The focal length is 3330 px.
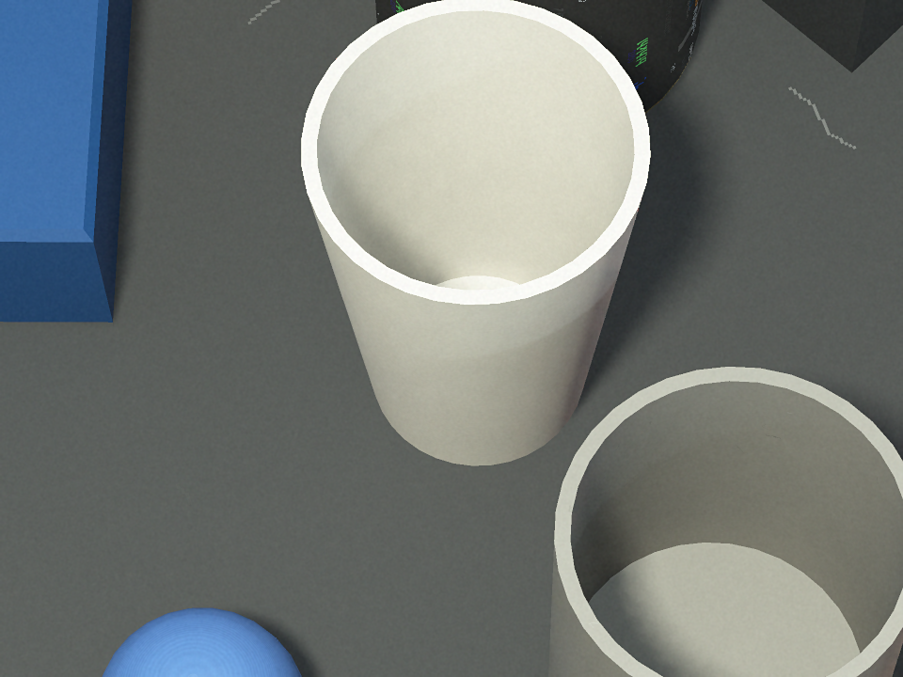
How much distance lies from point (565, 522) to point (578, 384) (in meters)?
0.086

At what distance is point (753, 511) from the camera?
0.683 m

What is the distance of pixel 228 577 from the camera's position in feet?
2.309

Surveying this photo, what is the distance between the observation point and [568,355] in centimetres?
66.7

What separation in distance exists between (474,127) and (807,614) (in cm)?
12.3

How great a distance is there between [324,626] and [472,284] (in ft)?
0.276

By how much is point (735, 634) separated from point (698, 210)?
0.102 meters

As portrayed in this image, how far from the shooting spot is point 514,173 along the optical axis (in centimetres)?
69.2

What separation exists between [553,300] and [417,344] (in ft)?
0.111

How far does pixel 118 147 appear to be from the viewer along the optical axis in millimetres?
736

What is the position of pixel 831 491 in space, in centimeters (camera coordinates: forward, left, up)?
(65.4, -7.5, -3.0)

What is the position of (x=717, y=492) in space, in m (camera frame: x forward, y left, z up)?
(0.677, -0.054, -0.031)

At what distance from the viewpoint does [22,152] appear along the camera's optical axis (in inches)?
27.54

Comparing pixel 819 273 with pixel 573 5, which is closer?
pixel 573 5

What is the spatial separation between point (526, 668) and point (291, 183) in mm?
126

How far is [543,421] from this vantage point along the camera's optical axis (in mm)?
699

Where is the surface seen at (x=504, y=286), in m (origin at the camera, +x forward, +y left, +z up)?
(0.728, -0.012, 0.011)

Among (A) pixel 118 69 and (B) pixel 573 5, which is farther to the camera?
(A) pixel 118 69

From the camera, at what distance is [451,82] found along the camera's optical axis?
0.666 meters

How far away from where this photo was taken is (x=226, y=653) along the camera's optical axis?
0.653 meters
